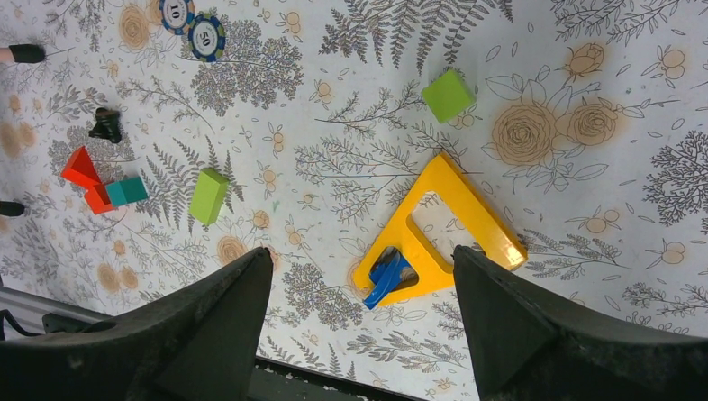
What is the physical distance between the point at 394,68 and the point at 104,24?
308 millimetres

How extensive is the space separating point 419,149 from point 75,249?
474mm

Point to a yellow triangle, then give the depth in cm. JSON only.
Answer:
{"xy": [442, 222], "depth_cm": 29.8}

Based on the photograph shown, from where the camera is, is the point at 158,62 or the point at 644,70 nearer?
the point at 644,70

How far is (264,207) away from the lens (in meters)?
0.365

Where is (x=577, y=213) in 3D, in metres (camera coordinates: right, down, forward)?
(0.151, 0.009, 0.258)

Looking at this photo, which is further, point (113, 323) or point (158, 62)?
point (158, 62)

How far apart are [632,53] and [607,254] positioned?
127 millimetres

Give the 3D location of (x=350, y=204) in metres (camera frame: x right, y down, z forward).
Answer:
(-0.003, 0.003, 0.327)

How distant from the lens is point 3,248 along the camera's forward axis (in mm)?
585

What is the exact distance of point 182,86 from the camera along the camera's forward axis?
370mm

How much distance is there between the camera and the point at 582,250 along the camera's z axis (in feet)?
0.858

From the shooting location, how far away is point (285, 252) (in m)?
0.368

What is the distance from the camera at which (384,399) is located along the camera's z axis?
0.361 metres

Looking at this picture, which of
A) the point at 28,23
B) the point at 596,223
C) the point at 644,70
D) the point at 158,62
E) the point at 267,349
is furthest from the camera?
the point at 28,23

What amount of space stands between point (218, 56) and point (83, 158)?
0.748 feet

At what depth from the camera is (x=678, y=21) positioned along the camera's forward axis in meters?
0.214

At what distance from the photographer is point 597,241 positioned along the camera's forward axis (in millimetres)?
256
